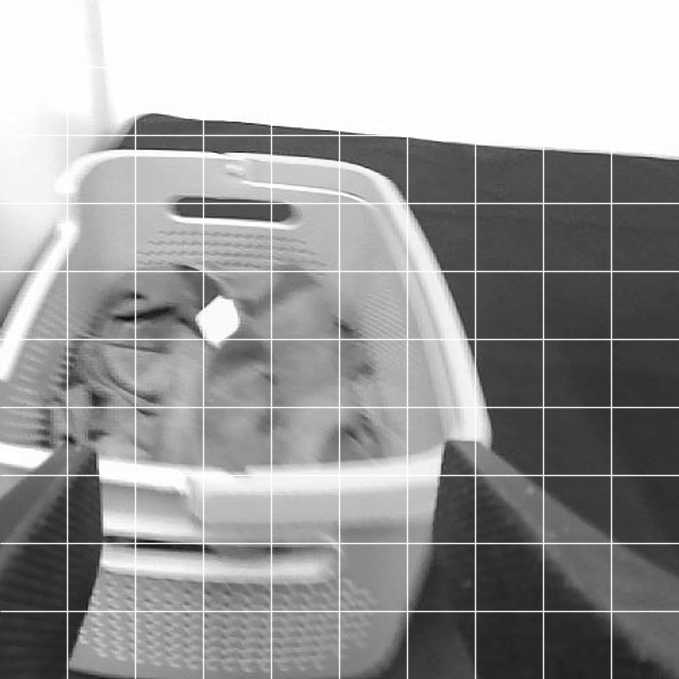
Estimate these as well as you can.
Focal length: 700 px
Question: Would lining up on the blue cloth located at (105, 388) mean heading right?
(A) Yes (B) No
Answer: B

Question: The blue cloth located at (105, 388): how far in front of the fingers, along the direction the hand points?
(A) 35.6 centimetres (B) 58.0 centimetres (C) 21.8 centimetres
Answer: A

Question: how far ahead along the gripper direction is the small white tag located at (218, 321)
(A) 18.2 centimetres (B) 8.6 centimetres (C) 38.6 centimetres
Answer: C

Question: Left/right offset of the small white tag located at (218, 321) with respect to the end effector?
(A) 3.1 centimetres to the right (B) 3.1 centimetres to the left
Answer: B

